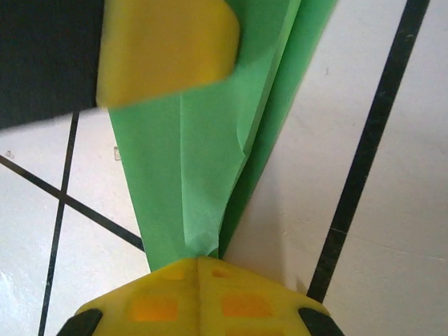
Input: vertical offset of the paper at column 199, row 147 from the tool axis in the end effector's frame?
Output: 0.035 meters up.
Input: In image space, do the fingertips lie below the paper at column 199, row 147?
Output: Yes.
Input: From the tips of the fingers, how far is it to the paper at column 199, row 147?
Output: Roughly 0.038 meters.
